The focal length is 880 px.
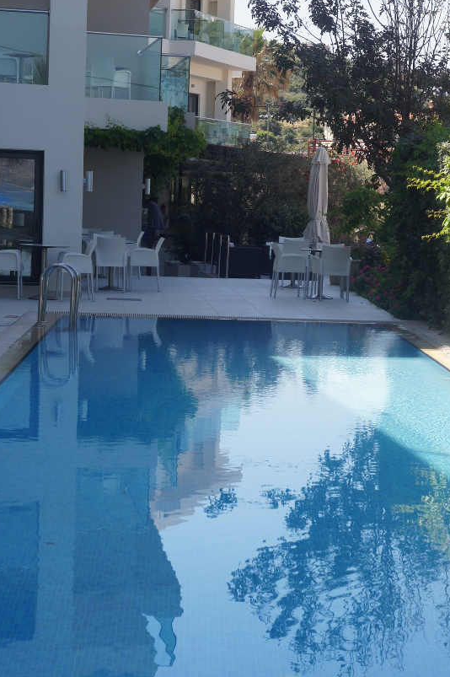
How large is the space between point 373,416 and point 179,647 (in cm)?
433

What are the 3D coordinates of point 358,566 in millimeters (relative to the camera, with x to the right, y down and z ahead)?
(700, 1197, 4553)

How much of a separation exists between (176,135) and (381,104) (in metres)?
4.01

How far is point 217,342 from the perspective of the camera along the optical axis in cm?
1089

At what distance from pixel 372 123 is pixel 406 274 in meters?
6.08

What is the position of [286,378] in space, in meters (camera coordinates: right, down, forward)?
(0.64, 0.42, 9.02)

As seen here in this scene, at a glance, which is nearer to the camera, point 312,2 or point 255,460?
point 255,460

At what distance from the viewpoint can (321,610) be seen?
159 inches

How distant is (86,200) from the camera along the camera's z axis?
18570 millimetres

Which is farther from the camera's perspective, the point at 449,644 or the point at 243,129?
the point at 243,129

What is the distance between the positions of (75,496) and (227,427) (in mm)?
1945

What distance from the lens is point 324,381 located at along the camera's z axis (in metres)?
9.01

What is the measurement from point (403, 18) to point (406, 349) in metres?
9.29

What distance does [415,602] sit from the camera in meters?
4.17

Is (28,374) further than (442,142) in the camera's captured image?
No

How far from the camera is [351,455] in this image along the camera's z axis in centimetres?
650

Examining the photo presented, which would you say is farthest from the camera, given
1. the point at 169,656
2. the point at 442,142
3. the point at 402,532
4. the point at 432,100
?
the point at 432,100

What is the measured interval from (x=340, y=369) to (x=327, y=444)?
9.75 ft

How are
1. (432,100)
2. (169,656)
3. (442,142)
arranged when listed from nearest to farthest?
(169,656)
(442,142)
(432,100)

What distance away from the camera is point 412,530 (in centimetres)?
508

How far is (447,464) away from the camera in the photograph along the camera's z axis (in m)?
6.35

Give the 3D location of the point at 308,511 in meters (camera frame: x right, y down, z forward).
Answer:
(0.51, 1.05, 5.32)

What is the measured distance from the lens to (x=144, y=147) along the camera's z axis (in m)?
16.3
